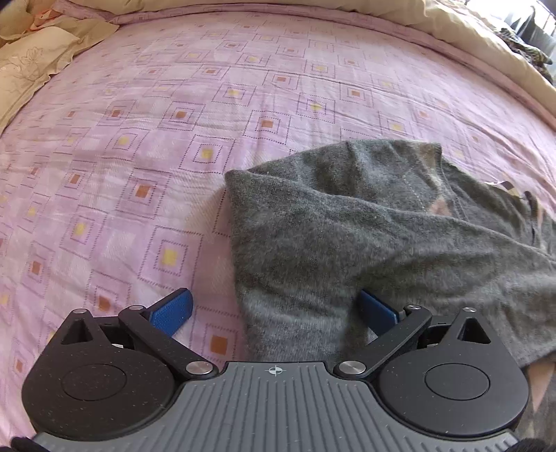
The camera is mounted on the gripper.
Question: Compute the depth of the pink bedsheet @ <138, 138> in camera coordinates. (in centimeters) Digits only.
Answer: 17

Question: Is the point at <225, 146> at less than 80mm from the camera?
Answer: nope

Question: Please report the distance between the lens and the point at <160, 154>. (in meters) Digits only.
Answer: 0.17

